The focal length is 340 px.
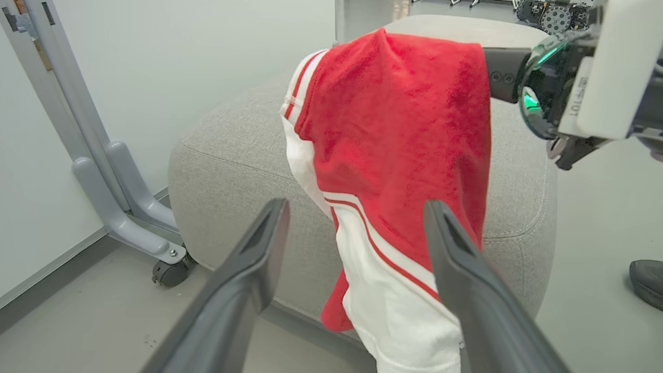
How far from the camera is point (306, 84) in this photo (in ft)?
0.714

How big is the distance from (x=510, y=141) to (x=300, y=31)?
92.2cm

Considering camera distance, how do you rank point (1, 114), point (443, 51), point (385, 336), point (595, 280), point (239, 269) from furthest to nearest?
point (595, 280) → point (1, 114) → point (385, 336) → point (443, 51) → point (239, 269)

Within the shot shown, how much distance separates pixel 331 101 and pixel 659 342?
0.769m

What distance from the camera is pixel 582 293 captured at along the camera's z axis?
65.3cm

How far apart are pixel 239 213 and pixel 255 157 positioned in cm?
7.9

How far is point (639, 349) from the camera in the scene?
1.817 feet

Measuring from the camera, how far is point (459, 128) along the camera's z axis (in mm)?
181

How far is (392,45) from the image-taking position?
19.2 centimetres

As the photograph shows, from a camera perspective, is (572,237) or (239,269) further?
(572,237)

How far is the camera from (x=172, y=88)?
78.8 centimetres

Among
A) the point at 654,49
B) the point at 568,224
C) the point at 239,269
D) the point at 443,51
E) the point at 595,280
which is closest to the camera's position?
the point at 239,269

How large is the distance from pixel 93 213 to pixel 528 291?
78.2 centimetres

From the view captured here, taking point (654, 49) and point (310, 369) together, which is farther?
point (310, 369)

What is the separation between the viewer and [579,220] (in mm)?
828

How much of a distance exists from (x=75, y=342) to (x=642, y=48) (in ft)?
2.666

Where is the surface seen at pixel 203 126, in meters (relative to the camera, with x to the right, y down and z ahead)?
(-0.193, -0.092, 0.524)

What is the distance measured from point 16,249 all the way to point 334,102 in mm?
689

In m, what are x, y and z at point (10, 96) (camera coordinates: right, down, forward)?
(-0.506, -0.142, 0.535)

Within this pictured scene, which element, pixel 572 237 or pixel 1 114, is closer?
pixel 1 114

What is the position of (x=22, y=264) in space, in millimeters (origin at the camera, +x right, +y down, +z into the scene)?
(-552, 140, 605)

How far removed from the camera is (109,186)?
71.3 cm

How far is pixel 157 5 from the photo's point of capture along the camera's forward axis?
0.705 meters
